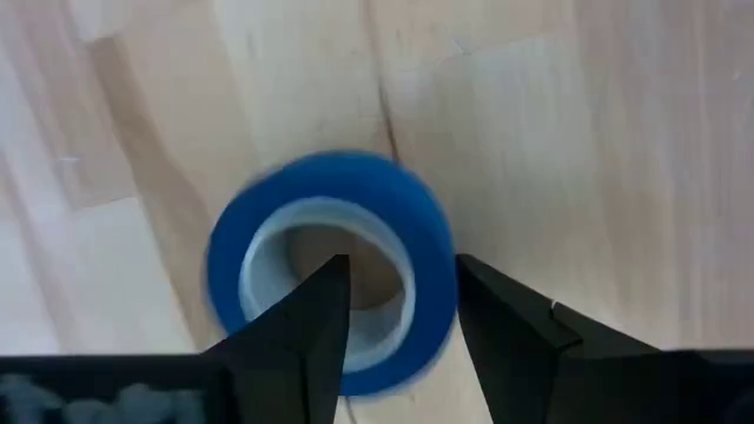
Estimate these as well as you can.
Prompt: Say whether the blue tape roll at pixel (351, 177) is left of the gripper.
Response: yes

